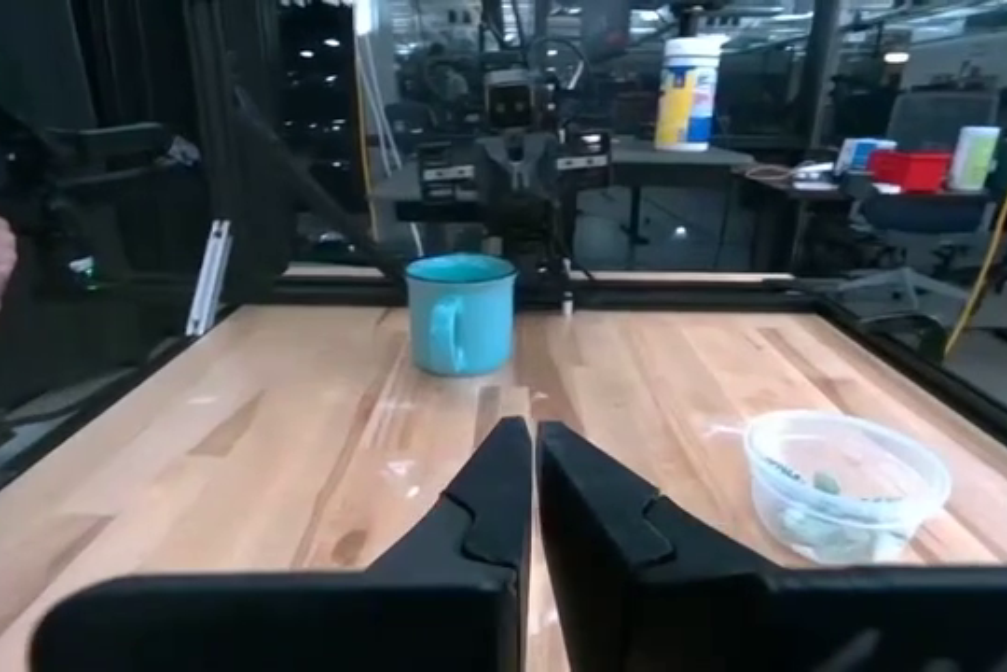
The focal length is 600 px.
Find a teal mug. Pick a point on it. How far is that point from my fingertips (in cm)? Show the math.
Where the fingertips would meet: pixel (541, 441), depth ≈ 10.9 cm
Teal mug: pixel (469, 308), depth ≈ 53.7 cm
Forward = object depth − fingertip depth = 53.7 − 10.9 = 42.8 cm
Right of the fingertips ≈ -2.3 cm
Down from the fingertips ≈ -4.5 cm
Total distance = √(forward² + right² + down²) = √(42.8² + (-2.3)² + (-4.5)²) = 43.1 cm
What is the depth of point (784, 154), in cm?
327.4
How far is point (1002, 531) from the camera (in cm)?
36.8
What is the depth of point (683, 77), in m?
1.23
